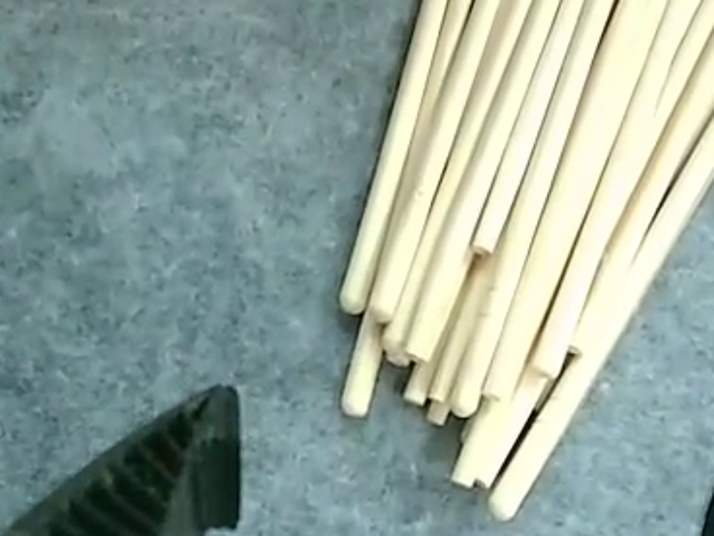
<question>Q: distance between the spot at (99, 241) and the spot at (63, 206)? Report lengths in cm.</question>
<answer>about 1.1 cm</answer>
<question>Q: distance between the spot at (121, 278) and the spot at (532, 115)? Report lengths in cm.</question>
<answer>about 9.3 cm</answer>
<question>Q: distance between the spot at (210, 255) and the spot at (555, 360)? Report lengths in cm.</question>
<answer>about 7.2 cm</answer>
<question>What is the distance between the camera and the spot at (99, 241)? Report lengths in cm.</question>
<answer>about 17.7 cm</answer>
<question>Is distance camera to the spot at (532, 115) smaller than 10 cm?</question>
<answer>no</answer>
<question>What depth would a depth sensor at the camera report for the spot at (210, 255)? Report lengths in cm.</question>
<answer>about 18.0 cm</answer>
